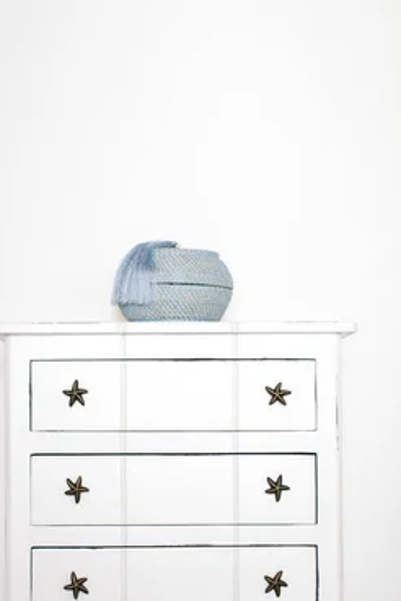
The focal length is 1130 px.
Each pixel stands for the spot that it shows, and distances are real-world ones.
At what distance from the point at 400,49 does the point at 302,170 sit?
431mm

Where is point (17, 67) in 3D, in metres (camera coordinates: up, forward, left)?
(0.65, 3.18, 0.51)

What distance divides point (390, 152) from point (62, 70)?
0.94 metres

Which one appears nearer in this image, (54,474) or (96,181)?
(54,474)

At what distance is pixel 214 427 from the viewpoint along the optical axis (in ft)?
8.49

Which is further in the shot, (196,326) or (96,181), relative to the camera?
(96,181)

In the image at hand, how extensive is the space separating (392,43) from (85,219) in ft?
3.21

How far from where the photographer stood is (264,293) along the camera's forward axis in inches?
123

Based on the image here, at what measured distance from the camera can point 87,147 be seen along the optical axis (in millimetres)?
3156

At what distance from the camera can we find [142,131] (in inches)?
124

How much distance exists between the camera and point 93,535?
2.56 meters

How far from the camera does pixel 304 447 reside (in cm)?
259

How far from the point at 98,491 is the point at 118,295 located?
1.59 feet

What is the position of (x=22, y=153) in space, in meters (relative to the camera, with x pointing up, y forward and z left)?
(0.41, 3.16, 0.49)

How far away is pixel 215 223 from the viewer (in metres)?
3.14

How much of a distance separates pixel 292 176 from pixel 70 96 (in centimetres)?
65

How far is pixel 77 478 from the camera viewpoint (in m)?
2.58

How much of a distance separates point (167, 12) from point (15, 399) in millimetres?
1230

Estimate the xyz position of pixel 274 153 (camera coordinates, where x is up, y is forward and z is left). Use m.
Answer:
(0.41, 3.16, -0.21)

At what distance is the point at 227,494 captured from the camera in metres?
2.57

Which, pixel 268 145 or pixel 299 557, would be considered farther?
pixel 268 145
